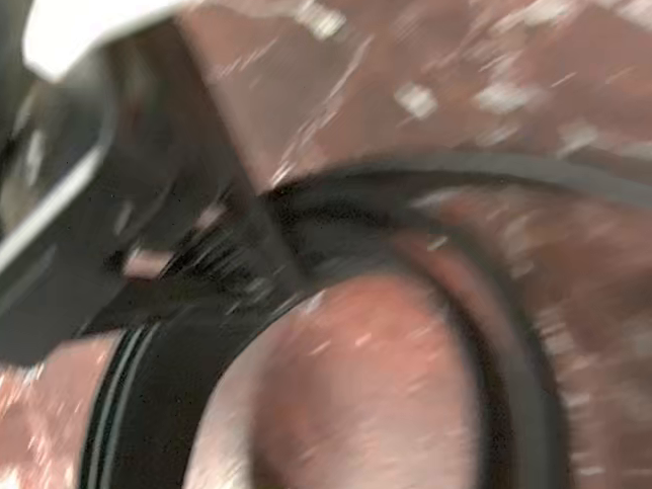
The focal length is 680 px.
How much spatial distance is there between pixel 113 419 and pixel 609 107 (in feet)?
0.554

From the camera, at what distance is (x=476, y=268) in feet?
0.687

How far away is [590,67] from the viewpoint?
21.2cm

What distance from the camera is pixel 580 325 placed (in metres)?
0.198

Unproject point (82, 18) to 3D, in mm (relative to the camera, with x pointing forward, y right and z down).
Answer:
(109, -41, -35)

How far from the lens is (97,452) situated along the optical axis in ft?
0.650

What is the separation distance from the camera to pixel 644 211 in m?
0.197

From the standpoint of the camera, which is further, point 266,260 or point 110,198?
point 266,260

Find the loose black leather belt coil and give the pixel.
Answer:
(140, 465)

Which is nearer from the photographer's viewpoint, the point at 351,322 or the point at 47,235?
the point at 47,235

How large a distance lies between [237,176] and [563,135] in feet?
0.376

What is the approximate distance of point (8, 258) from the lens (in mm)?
104

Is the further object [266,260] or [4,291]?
[266,260]

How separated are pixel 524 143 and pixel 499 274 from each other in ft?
0.129

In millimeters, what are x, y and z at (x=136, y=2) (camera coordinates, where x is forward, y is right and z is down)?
(110, -32, -38)

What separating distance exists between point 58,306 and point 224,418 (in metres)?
0.131

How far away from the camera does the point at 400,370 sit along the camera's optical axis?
0.216 meters

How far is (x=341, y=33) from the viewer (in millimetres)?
253
